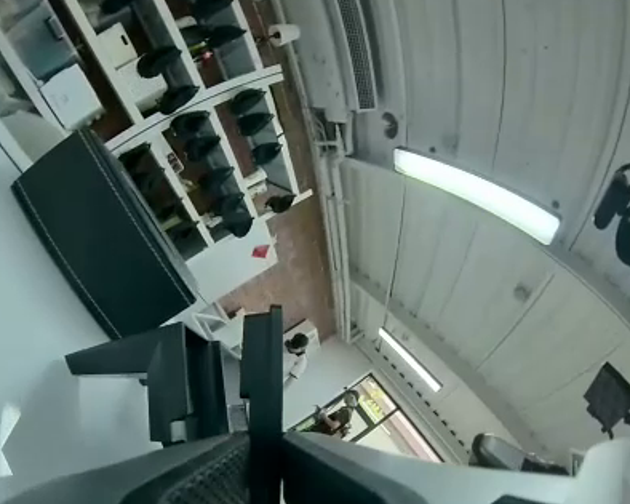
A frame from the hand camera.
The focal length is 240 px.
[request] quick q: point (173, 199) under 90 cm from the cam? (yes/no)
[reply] no
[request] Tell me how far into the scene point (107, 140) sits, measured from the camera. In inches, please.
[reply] It's roughly 56.5 in from the lens.
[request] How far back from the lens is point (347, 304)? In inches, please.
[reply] Around 163.6 in.
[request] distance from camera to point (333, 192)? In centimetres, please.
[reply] I'd say 293.8 cm.
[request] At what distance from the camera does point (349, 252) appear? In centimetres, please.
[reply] It's roughly 410.5 cm from the lens.
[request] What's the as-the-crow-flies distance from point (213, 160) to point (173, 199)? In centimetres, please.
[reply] Roughly 41.3 cm in a straight line.
